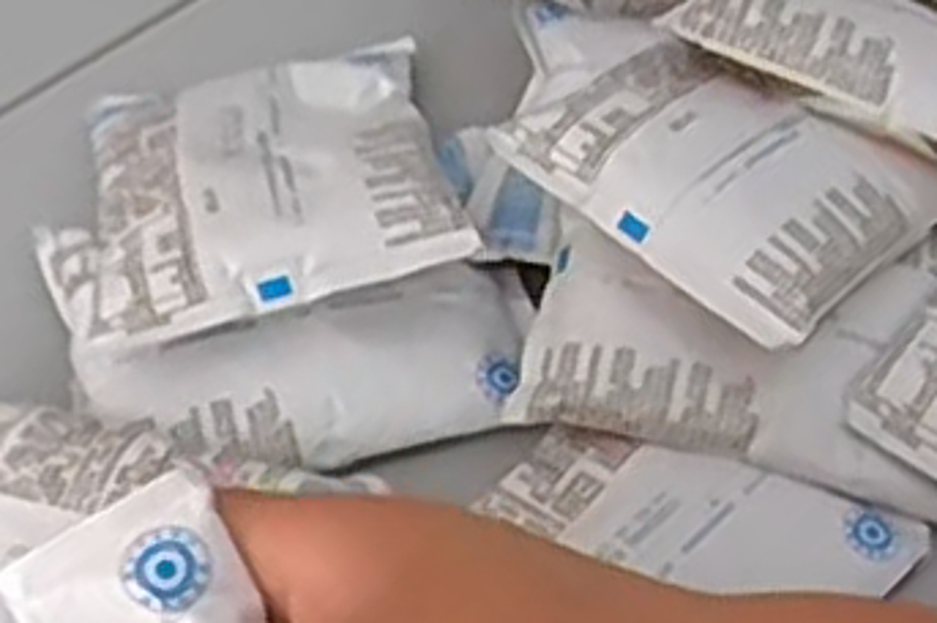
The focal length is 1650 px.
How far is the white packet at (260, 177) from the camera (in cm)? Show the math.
Endpoints: (83, 324), (472, 219)
Real span ≈ 11.2 cm
Span in pixels = √((472 − 83)² + (324 − 219)²) = 403 px
Depth = focal length × real span / span in pixels = 1650 × 11.2 / 403 = 45.9 cm
